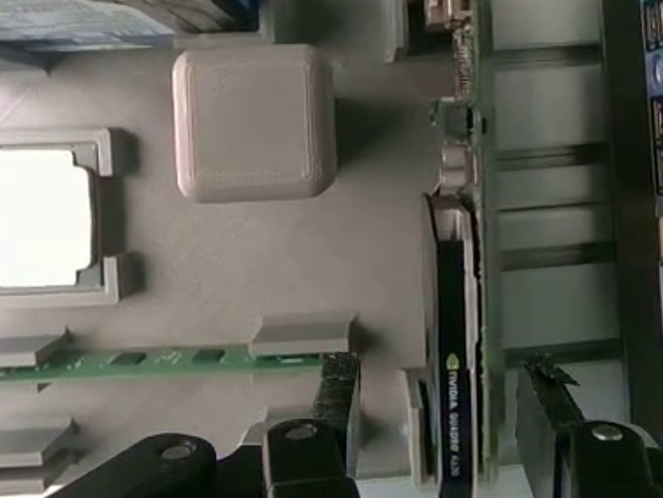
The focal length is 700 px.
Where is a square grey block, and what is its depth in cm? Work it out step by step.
Pixel: (254, 106)
Opposite edges: (176, 126), (333, 120)
Size in pixels = sqrt((333 - 176)^2 + (126 - 120)^2) = 157 px
True size ≈ 2.9 cm
Distance = focal length * true size / size in pixels = 700 * 2.9 / 157 = 12.9 cm
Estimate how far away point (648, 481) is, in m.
0.089
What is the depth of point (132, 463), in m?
0.093
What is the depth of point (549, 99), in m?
0.276
